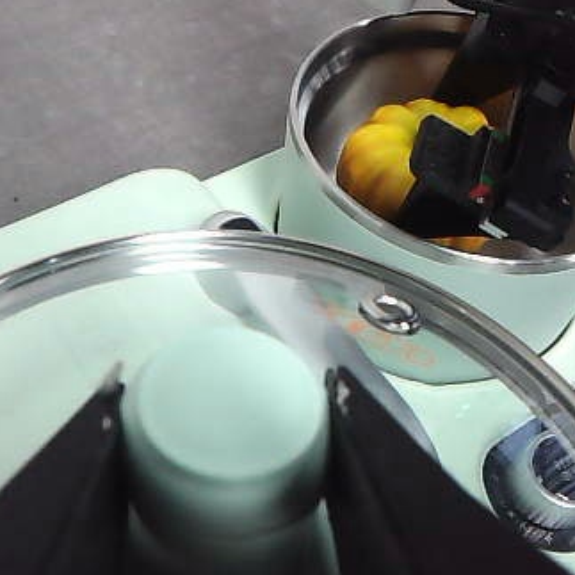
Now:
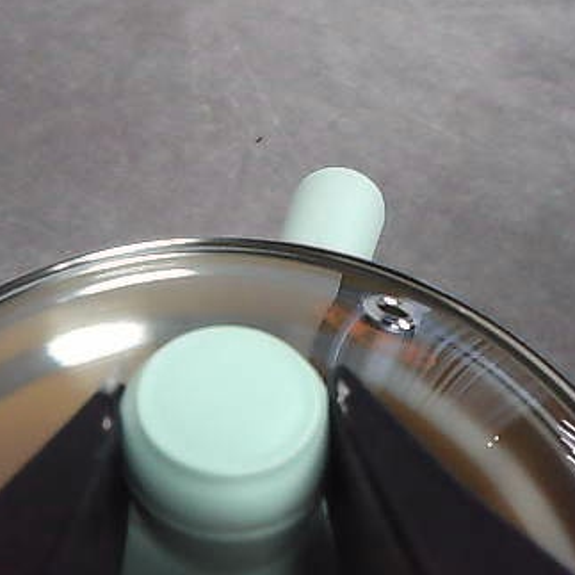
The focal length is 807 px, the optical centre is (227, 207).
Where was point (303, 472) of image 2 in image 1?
moved
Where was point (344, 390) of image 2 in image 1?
on the gripper
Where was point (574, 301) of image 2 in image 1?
out of view
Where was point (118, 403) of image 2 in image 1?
on the gripper
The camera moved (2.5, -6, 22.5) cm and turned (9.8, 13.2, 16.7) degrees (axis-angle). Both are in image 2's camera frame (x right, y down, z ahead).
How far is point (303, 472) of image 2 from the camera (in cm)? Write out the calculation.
In image 1: it moved, so can't triangulate
Estimated depth ≈ 9.9 cm
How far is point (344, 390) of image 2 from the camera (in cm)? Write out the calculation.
In image 1: it moves with the camera, so can't triangulate
Estimated depth ≈ 11.1 cm
